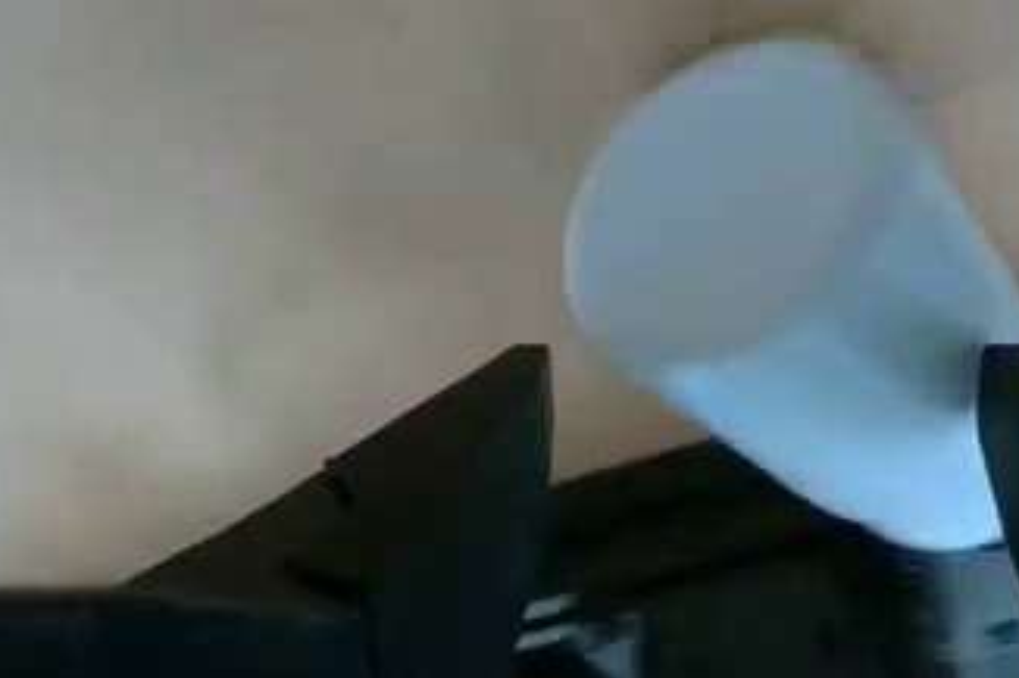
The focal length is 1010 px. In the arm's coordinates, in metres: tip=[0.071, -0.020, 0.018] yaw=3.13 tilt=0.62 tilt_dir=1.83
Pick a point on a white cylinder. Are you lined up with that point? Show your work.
White cylinder: pixel (801, 304)
Spot straight below the gripper: (708, 180)
Error right in the picture ≈ 0.002 m
Error up in the picture ≈ 0.017 m (measured in the arm's xy plane; from this camera angle, the point appears below the landing spot)
Picture right, in the arm's axes = (cos(yaw), sin(yaw)) = (cos(3.13), sin(3.13)) = (-1.000, 0.012)
Picture up, in the arm's axes = (-sin(yaw), cos(yaw)) = (-0.012, -1.000)
Move = error right × picture right + error up × picture up = 0.002 × (-1.000, 0.012) + 0.017 × (-0.012, -1.000) = (-0.002, -0.017) m
Target = tip + move = (0.071, -0.020) + (-0.002, -0.017) = (0.069, -0.037) m
Length of the move = √((-0.002)² + (-0.017)²) = 0.017 m
Lined up (within 0.02 m)? 0.017 < 0.02, so yes
